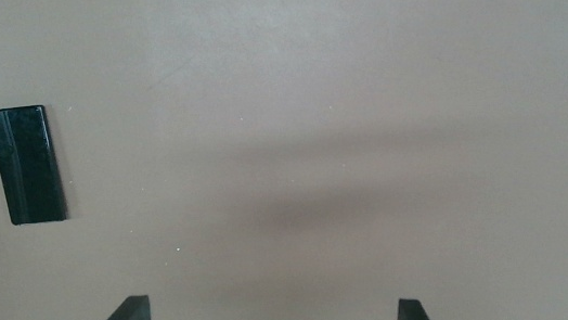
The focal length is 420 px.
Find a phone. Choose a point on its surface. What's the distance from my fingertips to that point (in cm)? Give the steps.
Where the fingertips would meet: at (278, 308), depth ≈ 16.4 cm
Phone: at (26, 165), depth ≈ 56.1 cm
Ahead = object depth - fingertip depth = 56.1 - 16.4 = 39.7 cm
Right of the fingertips ≈ -36.7 cm
Down from the fingertips ≈ -4.7 cm
Total distance = √(ahead² + right² + down²) = √(39.7² + (-36.7)² + (-4.7)²) = 54.3 cm
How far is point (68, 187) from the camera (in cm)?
57.0
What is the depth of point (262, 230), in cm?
58.7
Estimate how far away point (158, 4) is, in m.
0.528
